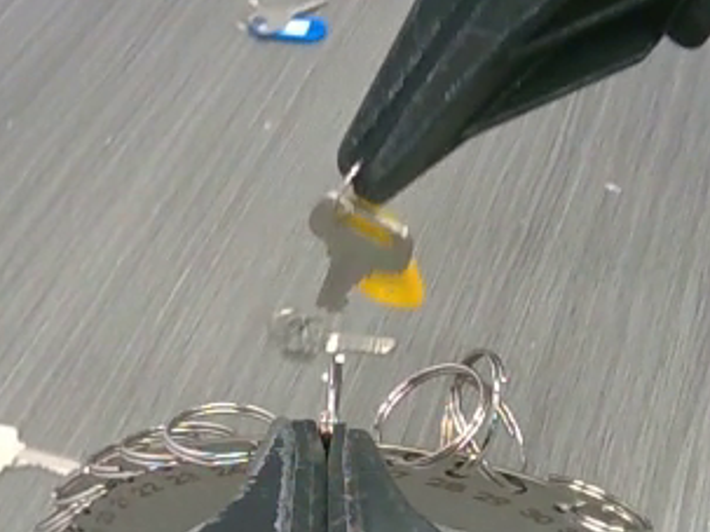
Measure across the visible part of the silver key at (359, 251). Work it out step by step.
Real size ≈ 1.9 cm
Edge pixels: (329, 254), (410, 247)
Apparent size = √((410 − 329)² + (254 − 247)²) = 81 px
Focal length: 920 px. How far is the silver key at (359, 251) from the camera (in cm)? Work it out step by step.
Depth = focal length × real size / apparent size = 920 × 1.9 / 81 = 21.6 cm
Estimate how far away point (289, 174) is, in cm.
49.9
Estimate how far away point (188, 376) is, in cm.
42.9
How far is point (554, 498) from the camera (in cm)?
16.8
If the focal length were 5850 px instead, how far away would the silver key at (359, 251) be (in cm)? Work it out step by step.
Depth = focal length × real size / apparent size = 5850 × 1.9 / 81 = 137.2 cm
